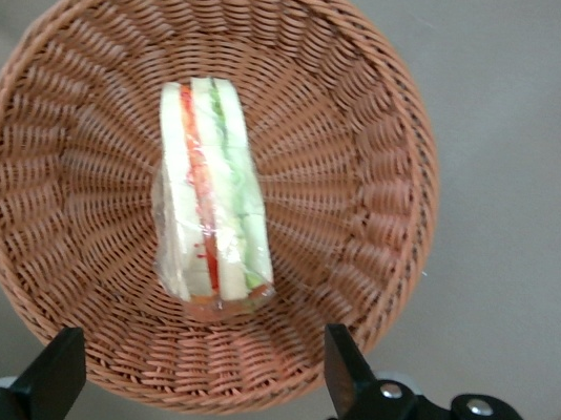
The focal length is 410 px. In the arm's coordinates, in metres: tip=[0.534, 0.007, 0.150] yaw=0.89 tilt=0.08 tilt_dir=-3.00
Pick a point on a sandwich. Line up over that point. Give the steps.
Sandwich: pixel (211, 203)
Where the gripper would land: (209, 287)
Offset right in the picture ≈ -0.001 m
Offset up in the picture ≈ 0.036 m
Picture right, in the arm's axes = (cos(yaw), sin(yaw)) = (cos(0.89), sin(0.89)) = (0.629, 0.777)
Picture up, in the arm's axes = (-sin(yaw), cos(yaw)) = (-0.777, 0.629)
Move = offset right * picture right + offset up * picture up = -0.001 * (0.629, 0.777) + 0.036 * (-0.777, 0.629) = (-0.029, 0.022) m
Target = tip + move = (0.534, 0.007) + (-0.029, 0.022) = (0.505, 0.029) m
Distance to move = sqrt((-0.029)^2 + 0.022^2) = 0.036 m
Lined up before moving (within 0.02 m)? 0.036 >= 0.02, so no
